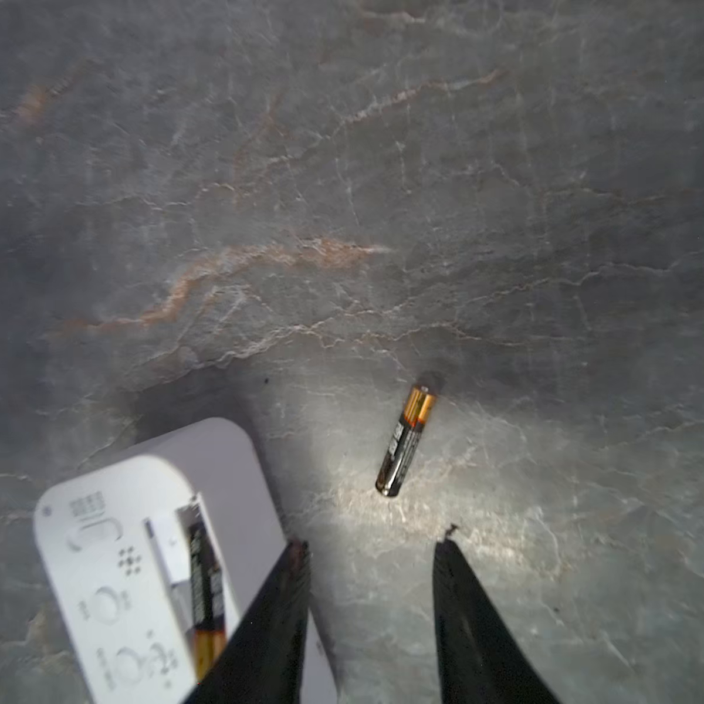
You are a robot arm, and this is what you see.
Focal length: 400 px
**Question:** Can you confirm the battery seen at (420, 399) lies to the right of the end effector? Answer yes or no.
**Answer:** yes

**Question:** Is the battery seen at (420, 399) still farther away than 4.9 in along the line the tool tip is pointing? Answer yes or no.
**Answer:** no

